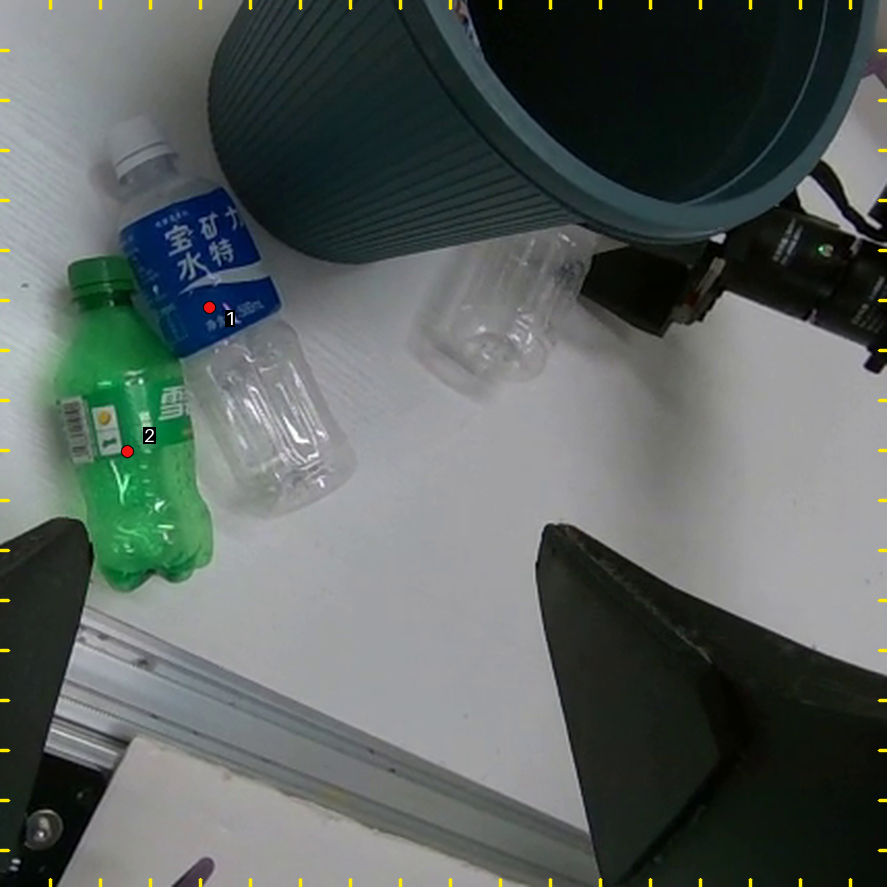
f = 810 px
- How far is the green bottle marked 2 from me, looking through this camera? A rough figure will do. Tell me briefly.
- The camera is 377 millimetres from the green bottle marked 2.
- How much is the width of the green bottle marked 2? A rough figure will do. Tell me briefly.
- I'd estimate 59 millimetres.
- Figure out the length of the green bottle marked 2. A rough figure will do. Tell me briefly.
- About 155 millimetres, I think.
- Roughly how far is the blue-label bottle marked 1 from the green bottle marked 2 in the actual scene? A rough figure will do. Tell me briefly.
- About 79 millimetres.
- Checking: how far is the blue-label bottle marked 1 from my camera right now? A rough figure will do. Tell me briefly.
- 390 millimetres.
